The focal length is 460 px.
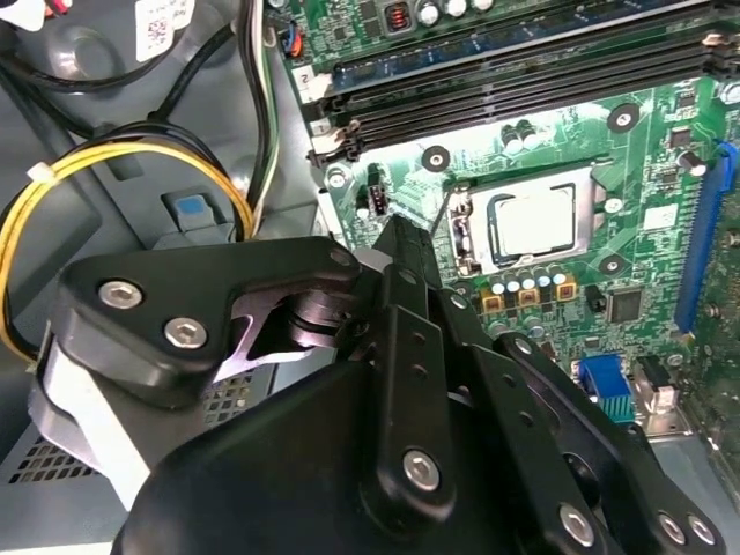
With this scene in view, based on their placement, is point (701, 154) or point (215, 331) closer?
point (215, 331)

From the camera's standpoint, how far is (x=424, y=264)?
0.468 feet

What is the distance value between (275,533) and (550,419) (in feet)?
0.234

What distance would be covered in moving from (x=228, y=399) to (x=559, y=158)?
0.163 m

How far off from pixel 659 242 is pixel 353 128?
6.19 inches

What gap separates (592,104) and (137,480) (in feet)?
0.641

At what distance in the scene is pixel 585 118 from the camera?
18.5 cm

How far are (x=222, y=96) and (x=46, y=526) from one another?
162 mm

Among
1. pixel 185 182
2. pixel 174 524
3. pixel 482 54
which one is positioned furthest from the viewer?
pixel 185 182

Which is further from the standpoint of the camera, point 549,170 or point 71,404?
point 549,170

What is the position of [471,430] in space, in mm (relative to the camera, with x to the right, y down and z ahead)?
(19, 29, 85)

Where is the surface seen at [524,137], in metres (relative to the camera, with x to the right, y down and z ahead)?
(0.064, -0.057, 0.187)

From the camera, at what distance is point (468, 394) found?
0.094 metres

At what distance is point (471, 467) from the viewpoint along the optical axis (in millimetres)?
76

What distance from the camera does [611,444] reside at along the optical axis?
9.3cm

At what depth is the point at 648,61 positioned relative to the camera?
16.6cm

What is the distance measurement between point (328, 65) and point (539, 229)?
0.383 ft

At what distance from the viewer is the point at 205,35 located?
0.585 feet

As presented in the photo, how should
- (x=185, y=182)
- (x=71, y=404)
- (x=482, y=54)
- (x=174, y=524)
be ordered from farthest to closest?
(x=185, y=182) > (x=482, y=54) > (x=71, y=404) > (x=174, y=524)

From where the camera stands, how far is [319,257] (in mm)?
111

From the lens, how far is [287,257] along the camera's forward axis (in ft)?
0.342

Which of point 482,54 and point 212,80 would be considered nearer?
point 482,54

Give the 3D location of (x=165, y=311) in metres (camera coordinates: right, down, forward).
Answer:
(-0.033, 0.006, 0.075)
